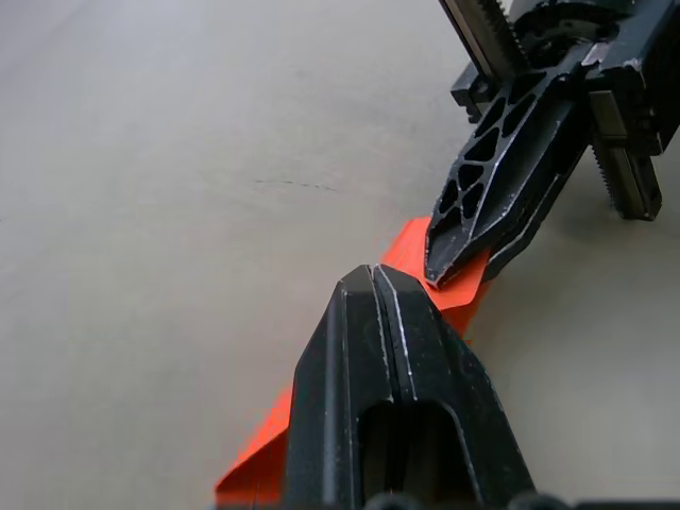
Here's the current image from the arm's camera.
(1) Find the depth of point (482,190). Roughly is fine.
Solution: About 12 cm
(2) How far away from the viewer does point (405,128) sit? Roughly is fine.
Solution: About 19 cm
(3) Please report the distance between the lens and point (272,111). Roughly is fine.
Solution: About 20 cm
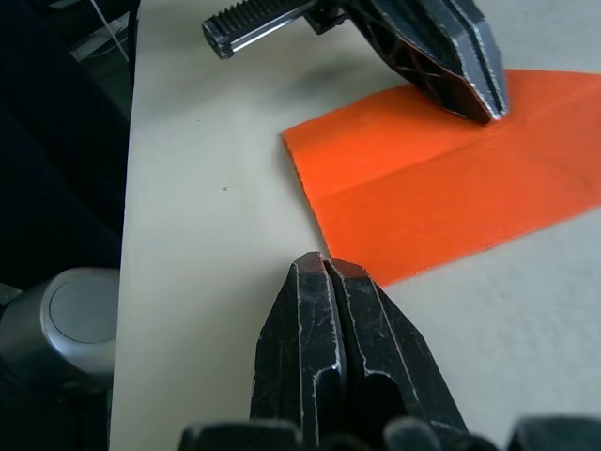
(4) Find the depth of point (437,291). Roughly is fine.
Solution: About 10 cm
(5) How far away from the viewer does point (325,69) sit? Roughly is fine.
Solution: About 16 cm
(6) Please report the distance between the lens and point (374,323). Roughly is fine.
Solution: About 7 cm
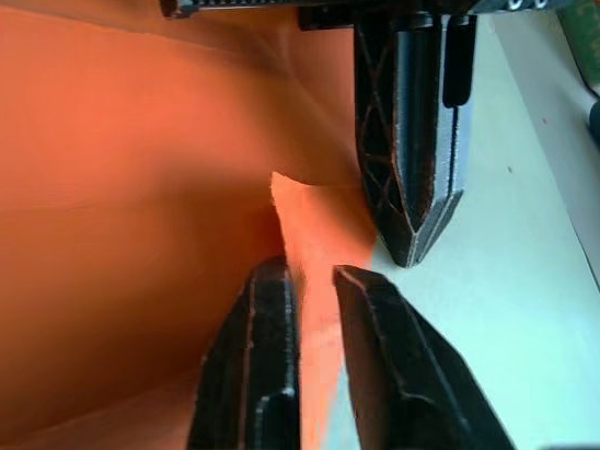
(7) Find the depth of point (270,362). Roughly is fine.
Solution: About 6 cm
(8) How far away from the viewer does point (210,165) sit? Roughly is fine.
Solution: About 11 cm
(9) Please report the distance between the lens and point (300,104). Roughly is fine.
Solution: About 14 cm
